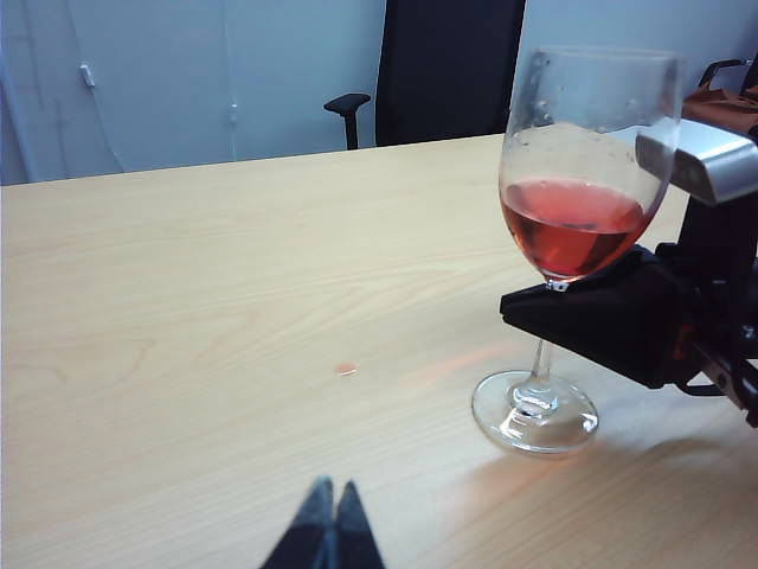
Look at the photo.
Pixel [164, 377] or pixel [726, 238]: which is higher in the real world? pixel [726, 238]
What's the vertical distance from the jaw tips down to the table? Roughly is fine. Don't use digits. one hundred fifty millimetres
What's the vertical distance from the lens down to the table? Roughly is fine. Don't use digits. two hundred thirty-one millimetres
